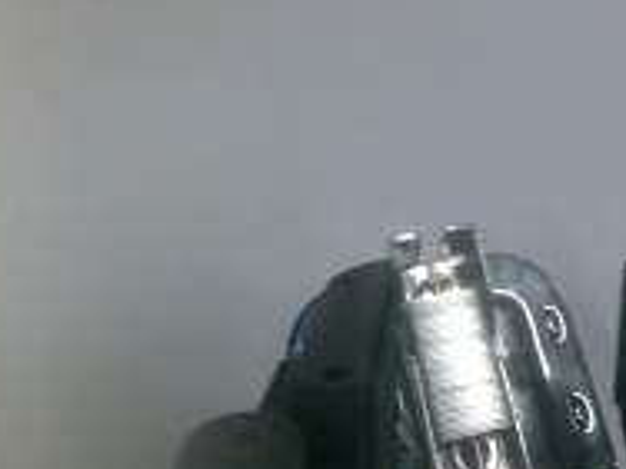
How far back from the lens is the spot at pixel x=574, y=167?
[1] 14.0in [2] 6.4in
[2]
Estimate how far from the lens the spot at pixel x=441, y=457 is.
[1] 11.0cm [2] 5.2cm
[1]
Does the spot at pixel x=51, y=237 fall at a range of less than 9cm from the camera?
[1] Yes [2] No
[2]
